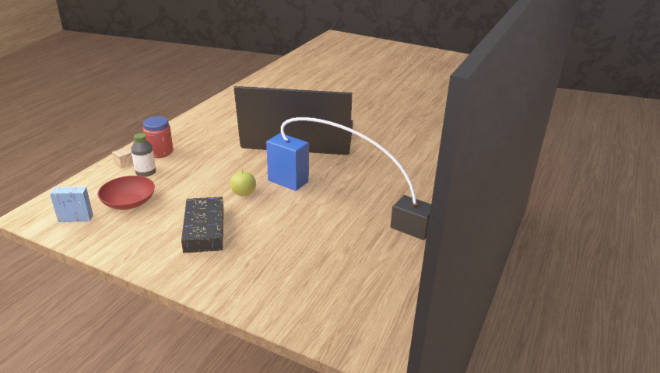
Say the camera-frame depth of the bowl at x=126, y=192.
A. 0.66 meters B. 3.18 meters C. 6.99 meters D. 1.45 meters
D. 1.45 meters
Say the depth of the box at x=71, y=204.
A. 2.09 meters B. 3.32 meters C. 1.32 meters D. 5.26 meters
C. 1.32 meters
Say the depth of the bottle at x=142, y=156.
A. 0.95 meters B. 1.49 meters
B. 1.49 meters
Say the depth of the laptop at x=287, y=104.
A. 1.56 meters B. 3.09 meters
A. 1.56 meters
